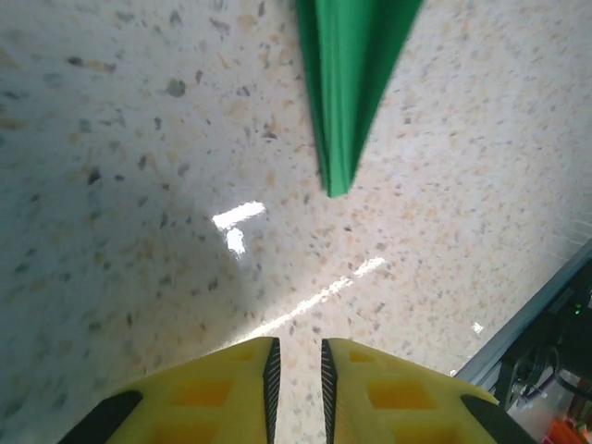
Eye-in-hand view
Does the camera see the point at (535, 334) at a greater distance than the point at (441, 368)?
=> yes
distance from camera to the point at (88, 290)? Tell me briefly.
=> Depth: 2.8 inches.
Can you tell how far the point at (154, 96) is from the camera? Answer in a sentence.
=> Its depth is about 2.7 inches.
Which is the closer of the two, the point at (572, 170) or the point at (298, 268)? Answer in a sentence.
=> It looks like the point at (298, 268) is nearer.
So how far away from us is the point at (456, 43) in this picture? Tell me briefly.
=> Approximately 4.8 inches.
